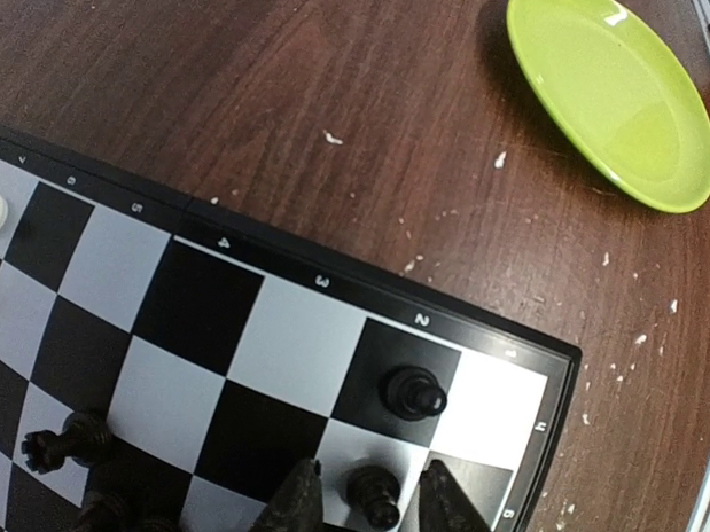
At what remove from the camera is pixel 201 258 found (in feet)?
0.359

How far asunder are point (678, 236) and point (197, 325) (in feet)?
0.740

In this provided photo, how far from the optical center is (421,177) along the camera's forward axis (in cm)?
14.1

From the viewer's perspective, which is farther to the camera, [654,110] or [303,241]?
[654,110]

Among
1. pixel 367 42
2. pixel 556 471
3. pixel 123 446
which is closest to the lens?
pixel 123 446

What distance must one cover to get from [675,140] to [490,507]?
21.5 cm

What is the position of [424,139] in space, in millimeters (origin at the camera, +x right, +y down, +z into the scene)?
(27, -50, 145)

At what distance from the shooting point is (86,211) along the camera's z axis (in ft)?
0.353

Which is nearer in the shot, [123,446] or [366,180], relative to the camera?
[123,446]

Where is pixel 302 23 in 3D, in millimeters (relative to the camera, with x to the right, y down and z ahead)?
(-25, -110, 152)

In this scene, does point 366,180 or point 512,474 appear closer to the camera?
point 512,474

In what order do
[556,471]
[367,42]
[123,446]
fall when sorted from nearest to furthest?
[123,446] → [556,471] → [367,42]

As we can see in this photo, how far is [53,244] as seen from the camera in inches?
4.08

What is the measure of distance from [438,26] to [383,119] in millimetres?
68

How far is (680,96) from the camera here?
16.6cm

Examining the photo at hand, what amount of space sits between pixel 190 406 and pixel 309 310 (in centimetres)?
4.5

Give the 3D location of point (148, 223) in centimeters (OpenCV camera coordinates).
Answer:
(-6.5, -1.4, 11.0)

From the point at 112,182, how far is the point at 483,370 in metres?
0.135

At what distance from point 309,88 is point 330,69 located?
14 millimetres

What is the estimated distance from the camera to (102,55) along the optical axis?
13.8 centimetres

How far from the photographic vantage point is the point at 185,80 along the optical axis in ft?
0.458

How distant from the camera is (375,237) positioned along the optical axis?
134 mm

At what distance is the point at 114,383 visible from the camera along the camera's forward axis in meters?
0.098
